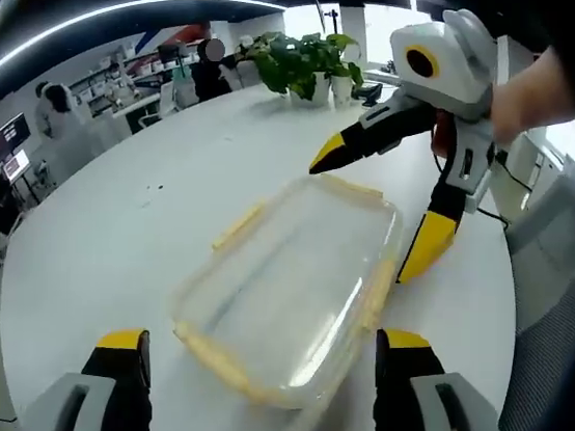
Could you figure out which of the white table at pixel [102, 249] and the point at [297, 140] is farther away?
point at [297, 140]
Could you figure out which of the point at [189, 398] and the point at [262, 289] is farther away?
point at [262, 289]
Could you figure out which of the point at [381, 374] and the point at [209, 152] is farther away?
point at [209, 152]
